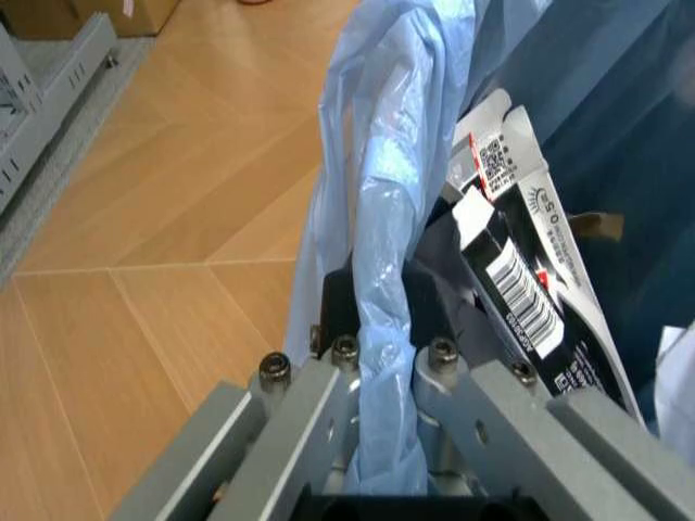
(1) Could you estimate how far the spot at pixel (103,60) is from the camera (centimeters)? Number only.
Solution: 116.4
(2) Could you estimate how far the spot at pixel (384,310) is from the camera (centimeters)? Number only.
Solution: 9.7
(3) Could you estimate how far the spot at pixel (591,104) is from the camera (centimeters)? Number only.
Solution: 18.9
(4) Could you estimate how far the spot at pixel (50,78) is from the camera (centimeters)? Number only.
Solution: 93.3
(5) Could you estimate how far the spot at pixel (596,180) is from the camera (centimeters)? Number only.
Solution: 19.9
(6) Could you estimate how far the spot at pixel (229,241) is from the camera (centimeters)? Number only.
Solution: 73.7
